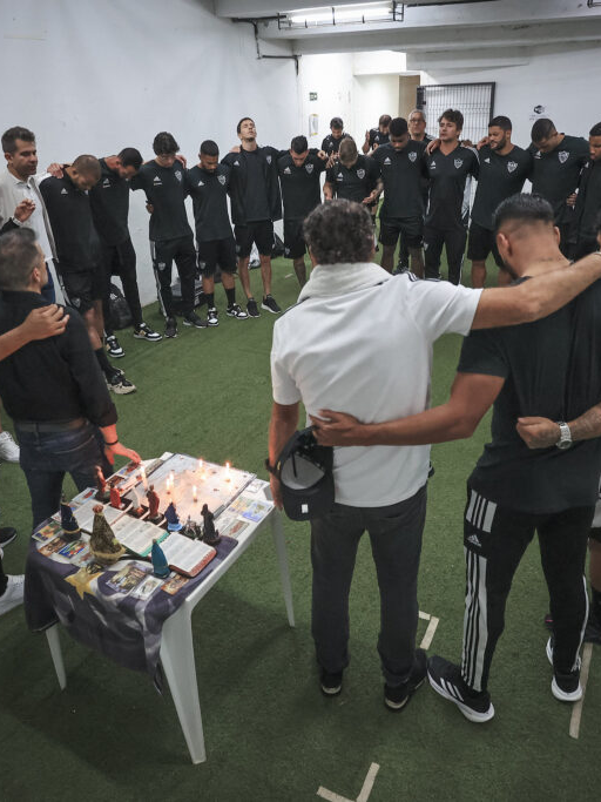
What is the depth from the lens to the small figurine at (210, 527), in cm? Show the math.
Opposite edges: (206, 504), (211, 546)
Real size across the view ~ 14.7 cm
Apparent size = sqrt((211 - 206)**2 + (546 - 504)**2) = 42 px
Focal length ~ 580 px
Distance = focal length * real size / apparent size = 580 * 14.7 / 42 = 203.0 cm
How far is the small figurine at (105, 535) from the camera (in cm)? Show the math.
Opposite edges: (93, 507), (120, 559)
Real size across the view ~ 19.2 cm
Apparent size = sqrt((120 - 93)**2 + (559 - 507)**2) = 59 px
Distance = focal length * real size / apparent size = 580 * 19.2 / 59 = 188.7 cm
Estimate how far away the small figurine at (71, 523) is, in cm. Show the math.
Opposite edges: (61, 502), (76, 540)
Real size across the view ~ 14.3 cm
Apparent size = sqrt((76 - 61)**2 + (540 - 502)**2) = 41 px
Distance = focal length * real size / apparent size = 580 * 14.3 / 41 = 202.3 cm
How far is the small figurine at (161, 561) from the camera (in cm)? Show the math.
Opposite edges: (154, 540), (166, 578)
Real size across the view ~ 12.9 cm
Apparent size = sqrt((166 - 154)**2 + (578 - 540)**2) = 40 px
Distance = focal length * real size / apparent size = 580 * 12.9 / 40 = 187.1 cm
